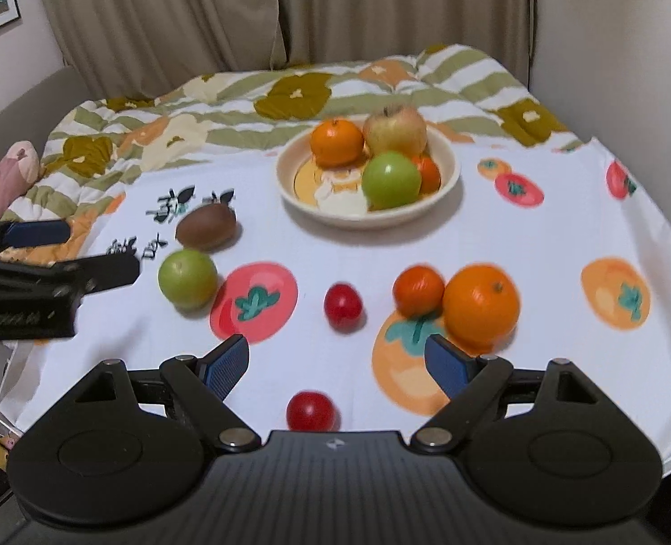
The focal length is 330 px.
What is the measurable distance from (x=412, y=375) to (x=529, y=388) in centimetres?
14.5

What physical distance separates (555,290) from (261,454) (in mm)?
279

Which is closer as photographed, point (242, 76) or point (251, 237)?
point (251, 237)

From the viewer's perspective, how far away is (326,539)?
35 millimetres

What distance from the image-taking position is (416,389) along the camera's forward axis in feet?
0.702

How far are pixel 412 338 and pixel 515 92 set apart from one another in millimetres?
947

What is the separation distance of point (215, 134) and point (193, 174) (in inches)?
19.77

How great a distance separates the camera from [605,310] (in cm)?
22.1

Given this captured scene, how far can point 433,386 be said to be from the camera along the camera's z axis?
0.700 ft

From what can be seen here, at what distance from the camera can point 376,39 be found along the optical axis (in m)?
1.111

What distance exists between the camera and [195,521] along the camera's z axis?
0.115 feet

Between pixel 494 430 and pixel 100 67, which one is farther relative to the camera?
pixel 100 67

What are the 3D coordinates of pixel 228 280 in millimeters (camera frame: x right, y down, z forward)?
(-98, 7, 295)

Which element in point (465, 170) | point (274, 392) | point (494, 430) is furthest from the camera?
point (465, 170)

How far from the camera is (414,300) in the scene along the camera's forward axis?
235mm

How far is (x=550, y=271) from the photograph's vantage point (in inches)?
10.11

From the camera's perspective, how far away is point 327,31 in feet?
3.558

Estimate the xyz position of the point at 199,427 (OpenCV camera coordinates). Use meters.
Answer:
(-0.028, 0.033, 0.060)

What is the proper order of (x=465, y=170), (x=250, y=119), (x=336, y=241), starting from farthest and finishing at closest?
(x=250, y=119), (x=465, y=170), (x=336, y=241)

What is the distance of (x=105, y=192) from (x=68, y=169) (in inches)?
8.88

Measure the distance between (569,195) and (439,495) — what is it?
393mm

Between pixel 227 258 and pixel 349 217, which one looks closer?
pixel 349 217

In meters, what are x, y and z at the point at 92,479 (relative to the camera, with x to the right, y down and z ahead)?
(-0.040, 0.035, 0.037)
